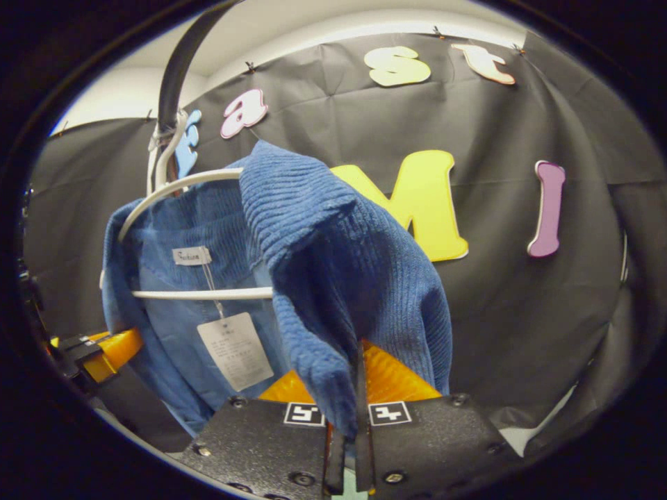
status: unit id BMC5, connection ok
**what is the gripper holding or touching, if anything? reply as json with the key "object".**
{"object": "blue ribbed garment"}

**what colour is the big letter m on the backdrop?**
yellow

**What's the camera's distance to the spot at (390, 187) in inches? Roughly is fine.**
Close to 20 inches.

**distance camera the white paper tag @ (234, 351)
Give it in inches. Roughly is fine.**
It's about 6 inches away.

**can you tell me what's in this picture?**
a gripper is at a blue ribbed garment on a white hanger, in front of a black backdrop with colourful letters stuck on it.

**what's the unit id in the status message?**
BMC5

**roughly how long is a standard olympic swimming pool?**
50 metres

